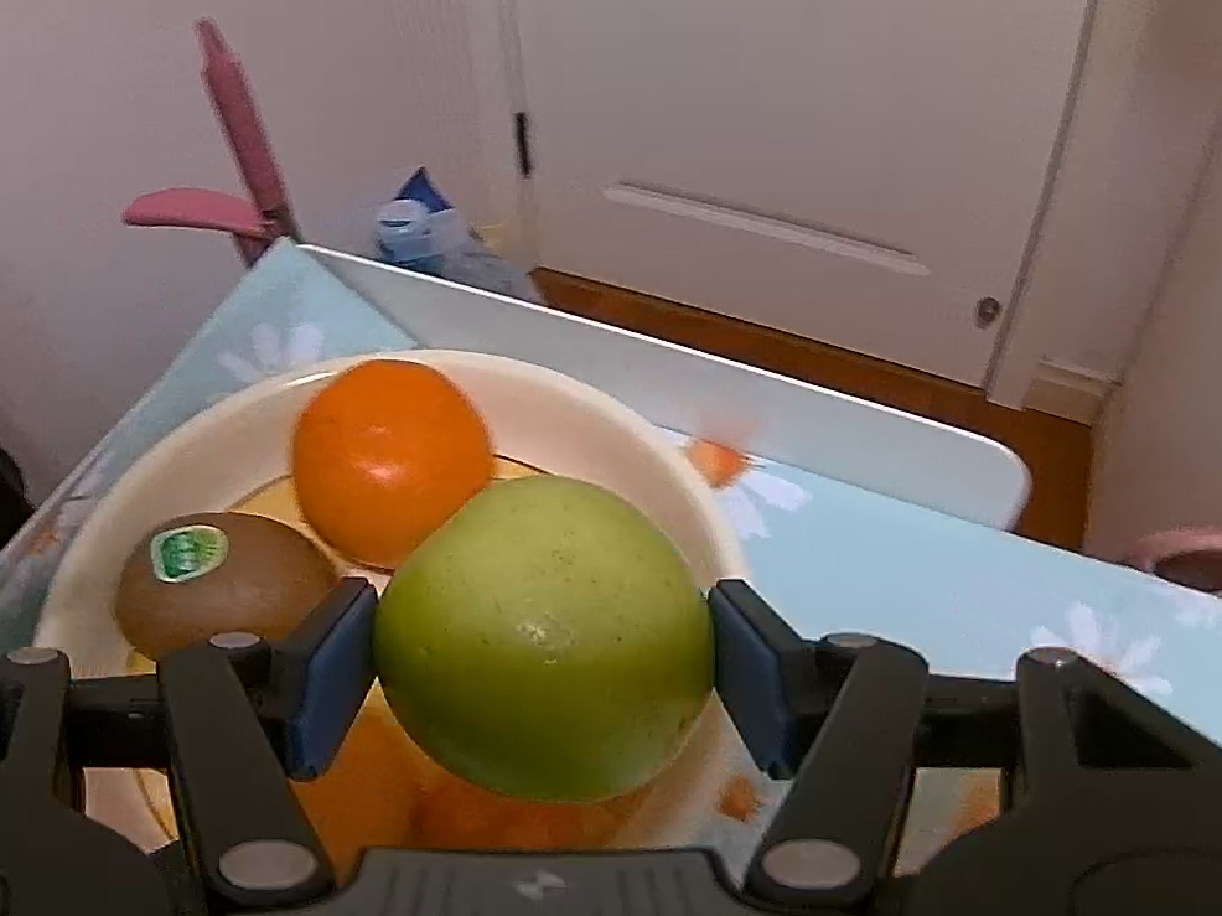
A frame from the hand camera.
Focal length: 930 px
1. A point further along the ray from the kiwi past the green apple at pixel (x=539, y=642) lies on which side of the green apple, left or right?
Right
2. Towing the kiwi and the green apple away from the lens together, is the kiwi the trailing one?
No
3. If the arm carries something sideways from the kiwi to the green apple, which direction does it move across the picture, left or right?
Right
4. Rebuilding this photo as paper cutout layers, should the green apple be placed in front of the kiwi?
Yes
